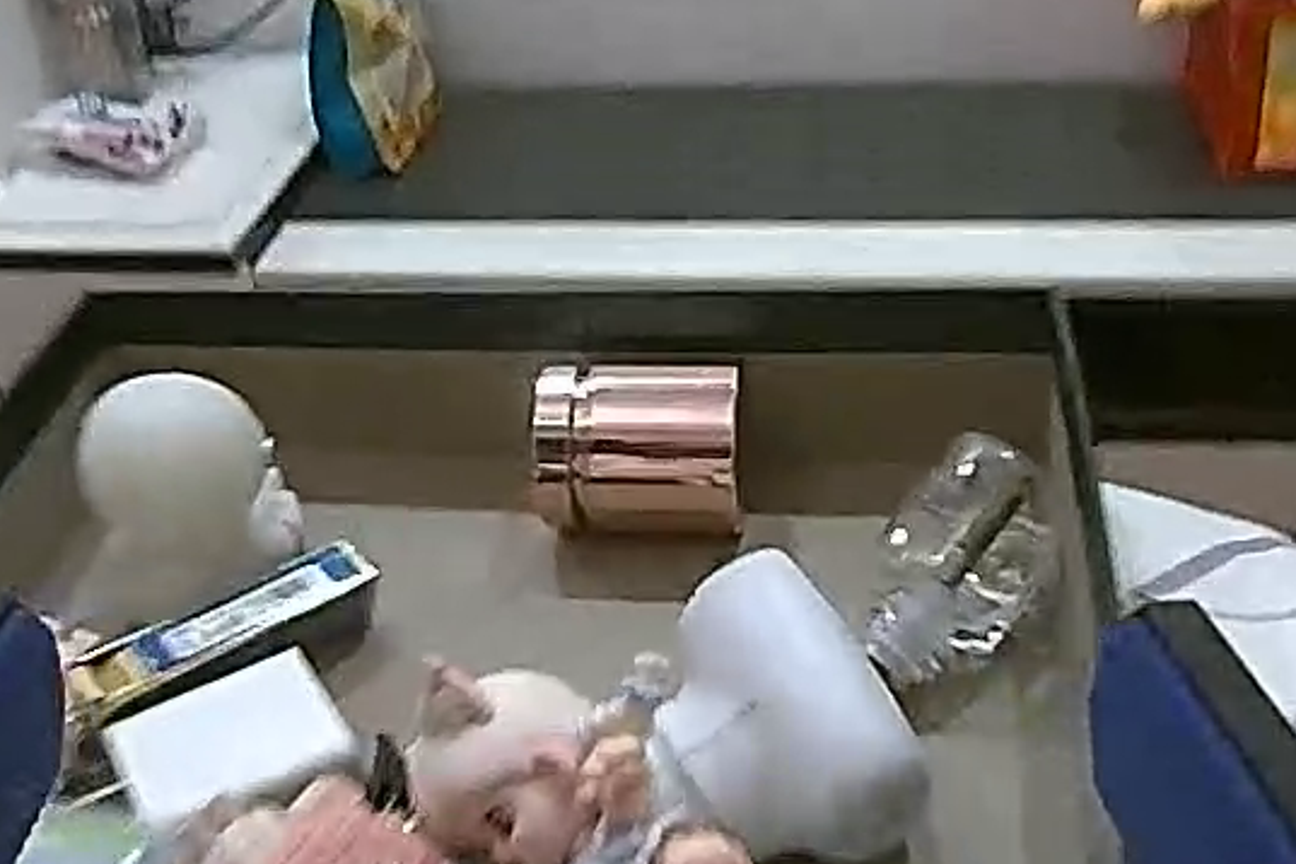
[request] The rose-gold cylinder — how wide is it in reality (inches)? No need to be exact. Format: JSON
[reply] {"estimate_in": 2}
[request] I want to know how far the rose-gold cylinder is from the camera. [inches] No need to be exact. Format: JSON
[reply] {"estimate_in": 14}
